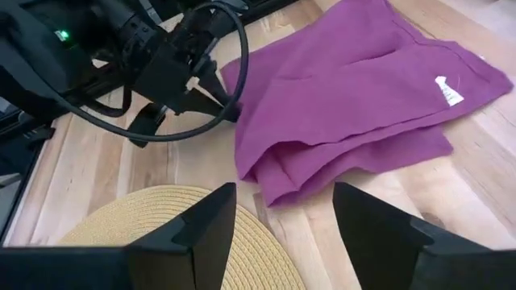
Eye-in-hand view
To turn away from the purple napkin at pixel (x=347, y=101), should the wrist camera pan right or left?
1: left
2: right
1
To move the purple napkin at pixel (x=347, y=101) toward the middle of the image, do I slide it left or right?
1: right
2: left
2
